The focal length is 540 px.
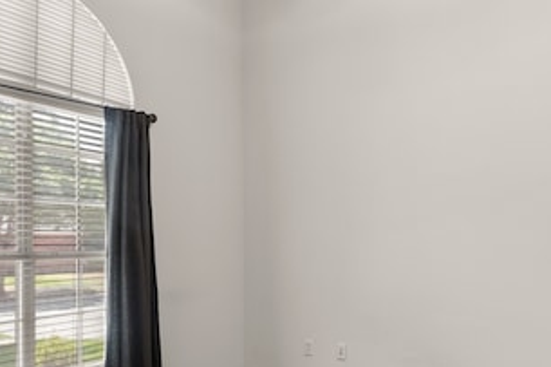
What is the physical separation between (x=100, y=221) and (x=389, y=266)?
1.97m

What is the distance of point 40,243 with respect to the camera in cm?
333

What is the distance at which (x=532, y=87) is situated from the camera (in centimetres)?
334

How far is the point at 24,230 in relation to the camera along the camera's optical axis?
326cm

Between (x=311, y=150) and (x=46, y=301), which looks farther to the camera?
(x=311, y=150)

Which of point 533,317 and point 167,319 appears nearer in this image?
point 533,317

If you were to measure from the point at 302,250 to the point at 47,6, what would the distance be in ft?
7.57

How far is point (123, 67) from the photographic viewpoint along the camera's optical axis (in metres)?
3.86

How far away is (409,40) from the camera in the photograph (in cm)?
390

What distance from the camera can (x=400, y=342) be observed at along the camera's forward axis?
3743 mm

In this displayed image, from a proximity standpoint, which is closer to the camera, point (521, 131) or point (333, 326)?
point (521, 131)

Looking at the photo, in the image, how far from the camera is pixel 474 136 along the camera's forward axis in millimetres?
3544

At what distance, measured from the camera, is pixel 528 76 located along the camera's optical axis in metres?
3.36

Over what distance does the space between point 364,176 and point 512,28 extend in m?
1.43

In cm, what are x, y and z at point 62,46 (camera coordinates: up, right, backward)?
(78, -121, -352)

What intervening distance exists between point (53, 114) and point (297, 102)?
1.79 meters

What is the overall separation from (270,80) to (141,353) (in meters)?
2.36

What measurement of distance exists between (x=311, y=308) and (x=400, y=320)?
767 millimetres

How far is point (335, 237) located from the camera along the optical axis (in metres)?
4.15

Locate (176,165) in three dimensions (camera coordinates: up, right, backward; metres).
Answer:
(0.11, -0.69, -4.17)

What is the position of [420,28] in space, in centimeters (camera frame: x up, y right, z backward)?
(109, 105, -386)
